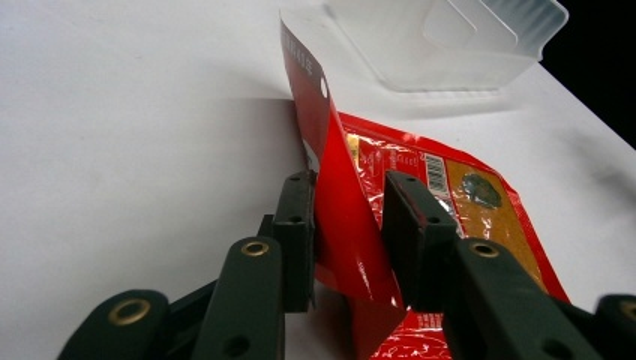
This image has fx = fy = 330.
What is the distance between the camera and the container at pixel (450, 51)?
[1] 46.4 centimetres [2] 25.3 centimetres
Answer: [2]
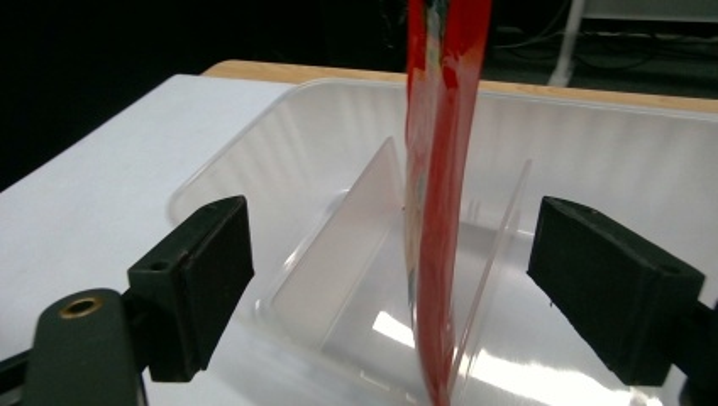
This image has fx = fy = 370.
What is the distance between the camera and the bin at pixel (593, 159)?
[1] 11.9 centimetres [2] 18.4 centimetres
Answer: [2]
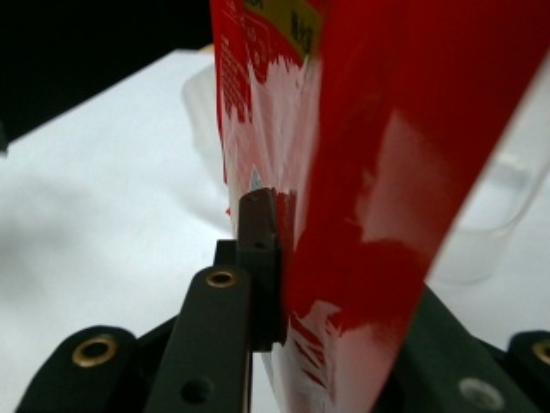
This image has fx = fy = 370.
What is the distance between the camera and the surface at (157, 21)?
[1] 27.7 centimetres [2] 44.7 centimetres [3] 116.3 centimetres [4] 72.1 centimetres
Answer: [3]
